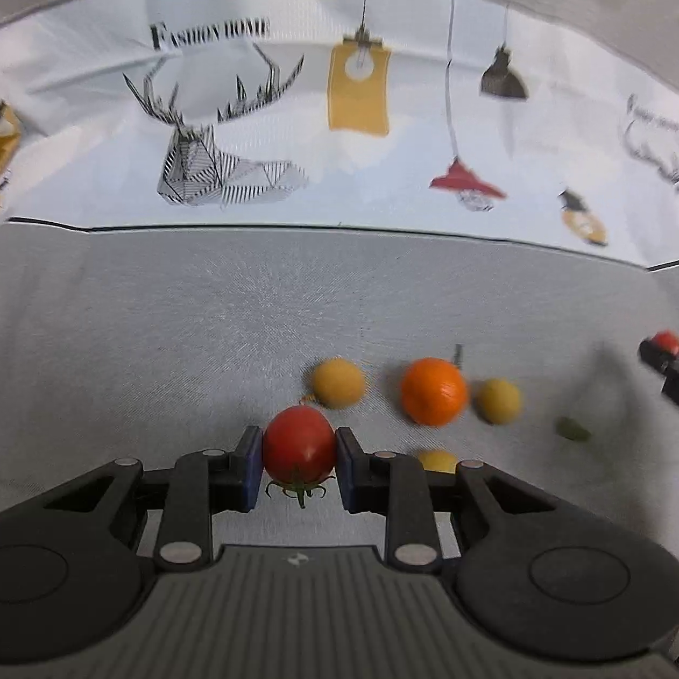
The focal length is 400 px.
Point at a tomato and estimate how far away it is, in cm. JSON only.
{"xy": [301, 437], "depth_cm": 13.4}
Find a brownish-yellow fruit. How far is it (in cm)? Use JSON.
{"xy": [337, 381], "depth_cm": 22.1}
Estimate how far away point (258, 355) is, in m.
0.243
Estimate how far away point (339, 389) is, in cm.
22.0
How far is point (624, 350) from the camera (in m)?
0.259
